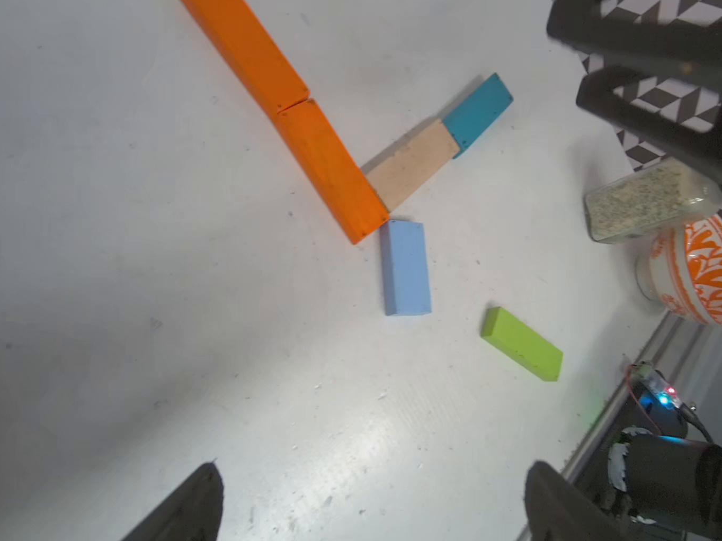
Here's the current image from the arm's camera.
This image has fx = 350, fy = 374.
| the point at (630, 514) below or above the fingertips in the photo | below |
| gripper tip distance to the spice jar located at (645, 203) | 13.8in |
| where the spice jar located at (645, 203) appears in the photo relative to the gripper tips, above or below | above |
